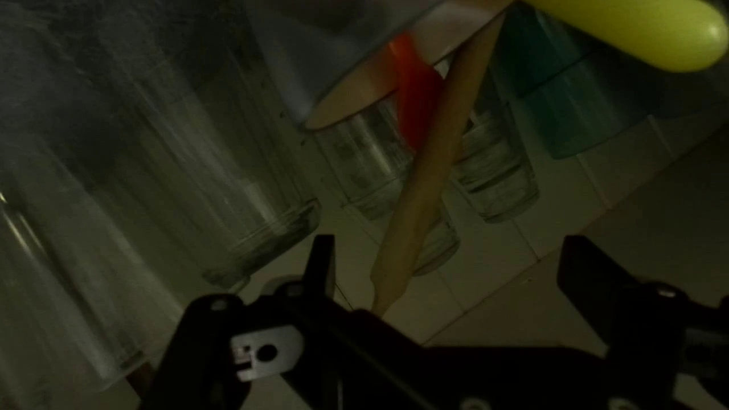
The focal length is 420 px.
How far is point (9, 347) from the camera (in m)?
0.155
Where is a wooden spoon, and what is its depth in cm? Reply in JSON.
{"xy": [431, 165], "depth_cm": 17.3}
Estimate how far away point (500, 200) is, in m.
0.323
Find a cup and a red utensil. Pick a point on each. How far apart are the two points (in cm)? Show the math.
Cup: pixel (342, 50), depth ≈ 9.9 cm
Red utensil: pixel (418, 96), depth ≈ 18.0 cm
Difference across the image ≈ 3.0 cm
Depth difference = 18.0 - 9.9 = 8.1 cm
Distance = √(difference across the image² + depth difference²) = √(3.0² + 8.1²) = 8.6 cm
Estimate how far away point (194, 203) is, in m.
0.193
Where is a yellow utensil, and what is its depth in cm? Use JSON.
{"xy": [655, 31], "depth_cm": 8.8}
